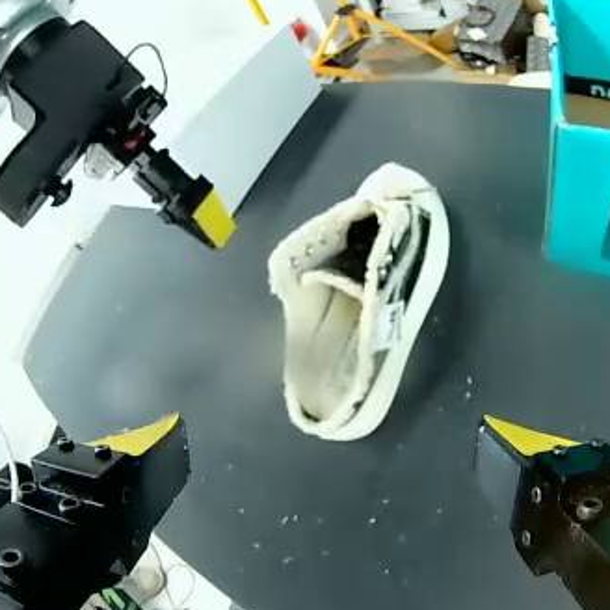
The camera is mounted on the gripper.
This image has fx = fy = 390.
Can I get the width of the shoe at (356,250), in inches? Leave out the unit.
5.2
